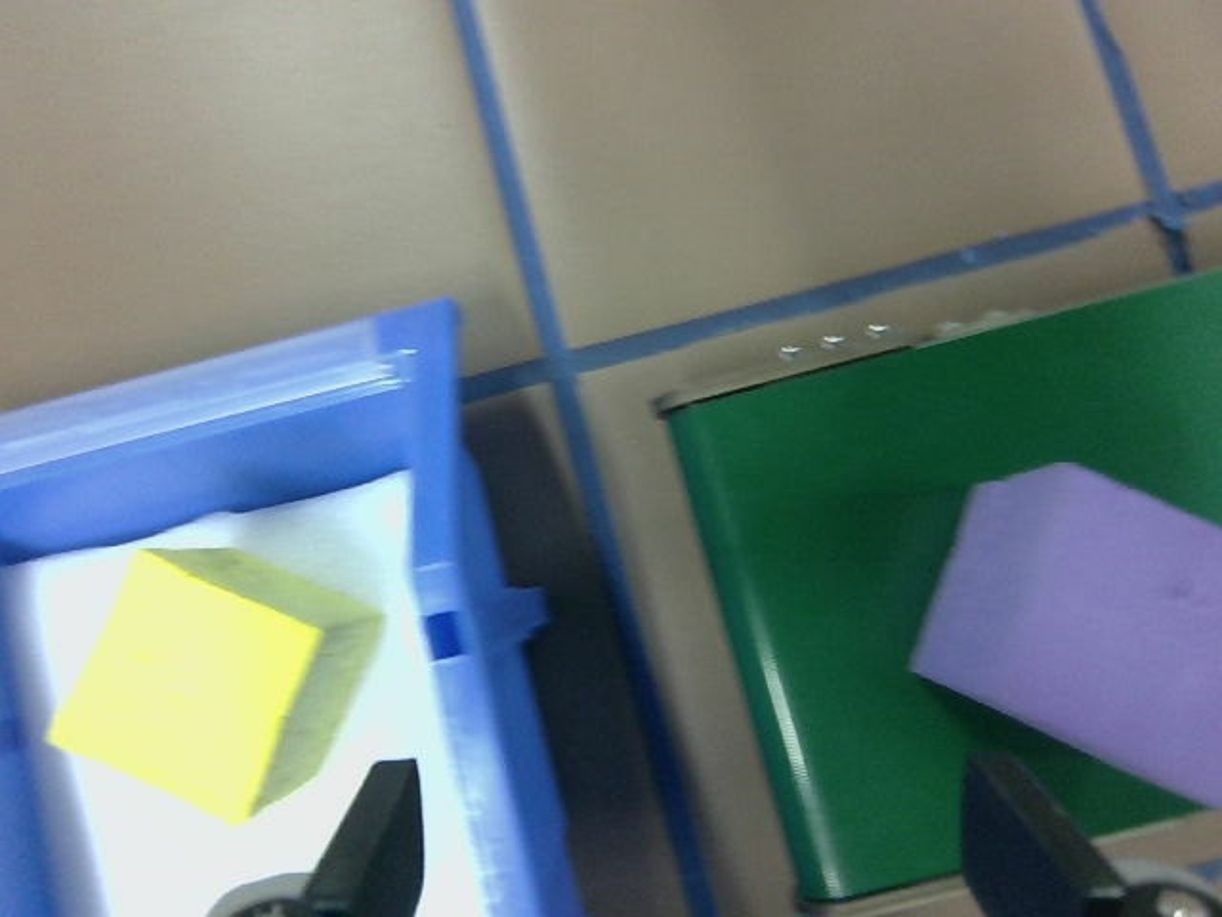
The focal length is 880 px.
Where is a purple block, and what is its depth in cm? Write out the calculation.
Position in the image: (1075, 619)
Edges: (1058, 739), (1160, 502)
Apparent span = √((1160 - 1058)² + (739 - 502)²) = 258 px
Actual span ≈ 6.3 cm
Depth = focal length × actual span / apparent span = 880 × 6.3 / 258 = 21.5 cm
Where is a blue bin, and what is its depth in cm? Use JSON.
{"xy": [346, 405], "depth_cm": 28.0}
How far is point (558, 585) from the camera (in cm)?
33.4
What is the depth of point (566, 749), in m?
0.33
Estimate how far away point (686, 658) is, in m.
0.33
